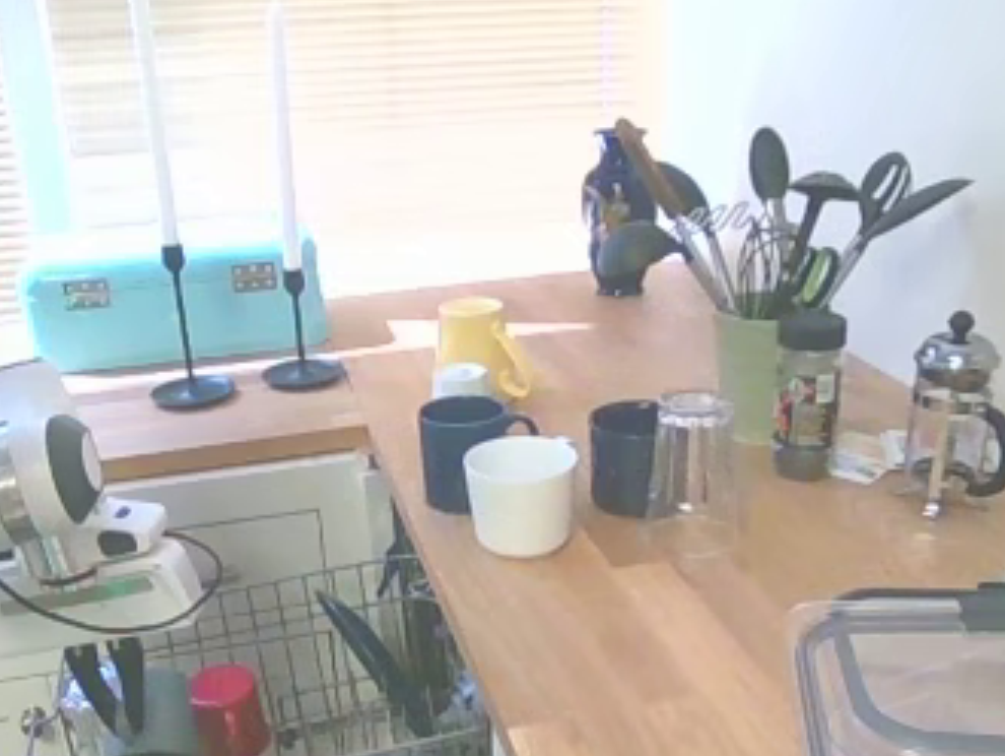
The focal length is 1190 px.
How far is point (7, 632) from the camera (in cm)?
105.8
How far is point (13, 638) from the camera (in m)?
1.059
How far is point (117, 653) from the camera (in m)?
1.065
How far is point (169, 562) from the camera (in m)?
1.023
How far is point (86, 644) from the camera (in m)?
1.064
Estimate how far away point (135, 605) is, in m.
1.039
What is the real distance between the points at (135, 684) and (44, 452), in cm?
28.2
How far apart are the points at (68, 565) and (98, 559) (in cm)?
2.5
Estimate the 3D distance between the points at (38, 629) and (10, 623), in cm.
2.5
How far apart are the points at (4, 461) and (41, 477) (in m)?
0.028
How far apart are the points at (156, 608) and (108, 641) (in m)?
0.063
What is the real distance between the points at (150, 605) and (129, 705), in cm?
11.0
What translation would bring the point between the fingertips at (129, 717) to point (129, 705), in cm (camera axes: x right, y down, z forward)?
0.5, -1.5, -1.8
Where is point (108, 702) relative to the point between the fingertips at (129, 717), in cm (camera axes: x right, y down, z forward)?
-1.5, -1.7, -1.7
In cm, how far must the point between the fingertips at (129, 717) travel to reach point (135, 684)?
3.9
